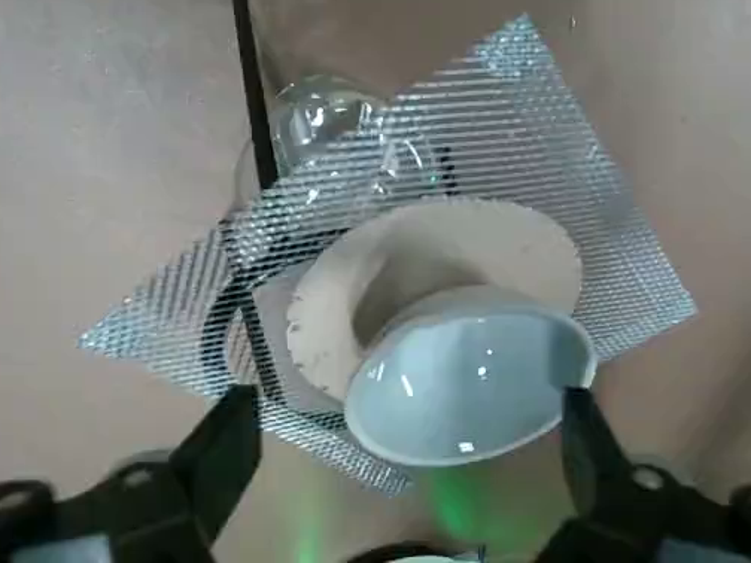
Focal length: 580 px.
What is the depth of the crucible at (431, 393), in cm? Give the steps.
True size ≈ 6.2 cm
Edges: (351, 433), (574, 322)
Size in pixels = √((574 − 351)² + (433 − 322)²) = 249 px
Depth = focal length × true size / size in pixels = 580 × 6.2 / 249 = 14.4 cm
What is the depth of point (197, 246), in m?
0.133
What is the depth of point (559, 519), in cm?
60.4
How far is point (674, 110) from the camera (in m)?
0.311
